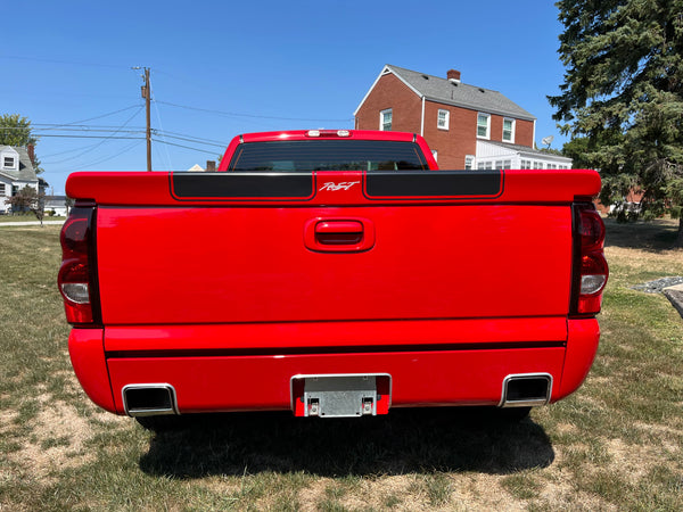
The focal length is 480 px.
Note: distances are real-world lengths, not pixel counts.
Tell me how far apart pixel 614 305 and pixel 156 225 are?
7230 millimetres

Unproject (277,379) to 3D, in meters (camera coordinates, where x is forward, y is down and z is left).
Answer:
(2.19, 0.56, 0.29)

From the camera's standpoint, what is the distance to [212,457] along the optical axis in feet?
9.51

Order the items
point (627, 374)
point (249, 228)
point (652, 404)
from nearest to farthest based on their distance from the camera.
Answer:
point (249, 228)
point (652, 404)
point (627, 374)

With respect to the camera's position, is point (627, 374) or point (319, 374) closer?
point (319, 374)

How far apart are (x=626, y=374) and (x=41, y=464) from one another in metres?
4.62

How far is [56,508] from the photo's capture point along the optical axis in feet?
8.00

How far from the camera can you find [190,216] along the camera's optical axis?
2.05m

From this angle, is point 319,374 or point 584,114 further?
point 584,114

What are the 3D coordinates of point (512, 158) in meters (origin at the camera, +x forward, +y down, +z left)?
(28.36, -5.71, -10.05)

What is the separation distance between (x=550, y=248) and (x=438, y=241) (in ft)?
1.65

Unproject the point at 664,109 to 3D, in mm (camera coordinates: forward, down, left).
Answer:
(14008, -4238, -9349)

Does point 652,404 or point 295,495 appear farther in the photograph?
point 652,404

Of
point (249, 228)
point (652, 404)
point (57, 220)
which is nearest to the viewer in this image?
point (249, 228)

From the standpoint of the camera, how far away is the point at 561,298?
219 centimetres

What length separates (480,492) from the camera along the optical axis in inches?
102

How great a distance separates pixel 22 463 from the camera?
9.47 feet

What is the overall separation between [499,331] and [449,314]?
0.79ft

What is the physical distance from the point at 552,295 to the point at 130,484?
2.38 metres

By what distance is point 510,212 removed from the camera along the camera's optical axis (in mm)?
2133

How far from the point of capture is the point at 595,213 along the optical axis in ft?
7.23

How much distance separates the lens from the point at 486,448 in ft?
9.91

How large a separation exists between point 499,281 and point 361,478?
1.39 m
